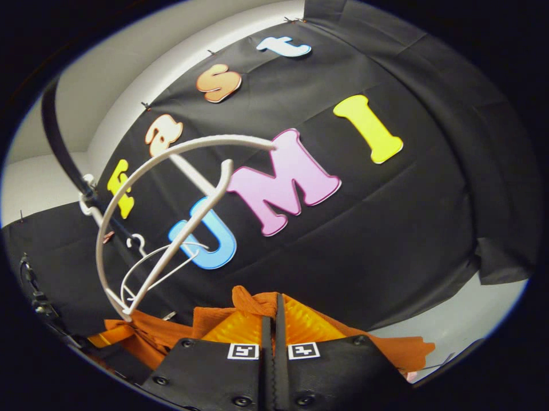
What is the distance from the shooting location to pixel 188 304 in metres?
0.79

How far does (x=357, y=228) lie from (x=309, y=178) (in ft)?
0.83

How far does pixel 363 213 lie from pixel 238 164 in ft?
1.58

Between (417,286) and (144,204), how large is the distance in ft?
4.67

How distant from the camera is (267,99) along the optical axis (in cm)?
60.2

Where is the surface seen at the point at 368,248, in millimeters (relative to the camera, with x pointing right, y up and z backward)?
(334, -170, -578)

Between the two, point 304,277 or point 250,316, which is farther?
point 304,277

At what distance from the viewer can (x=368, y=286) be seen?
1.976ft

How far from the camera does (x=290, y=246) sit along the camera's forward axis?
2.036 ft

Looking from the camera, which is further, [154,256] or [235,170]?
[154,256]

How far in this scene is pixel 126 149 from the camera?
30.45 inches

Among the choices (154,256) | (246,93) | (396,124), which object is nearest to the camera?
(396,124)

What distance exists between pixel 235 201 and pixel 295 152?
284 mm

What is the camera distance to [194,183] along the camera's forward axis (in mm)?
690

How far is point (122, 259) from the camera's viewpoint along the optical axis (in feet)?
2.69

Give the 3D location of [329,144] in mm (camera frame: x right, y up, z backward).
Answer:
(184, 233, -563)

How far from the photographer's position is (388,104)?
49.9cm

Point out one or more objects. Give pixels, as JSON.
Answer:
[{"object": "black rail", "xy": [62, 153]}, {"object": "bare white hanger", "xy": [168, 217]}, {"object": "orange sweater", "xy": [247, 302]}]
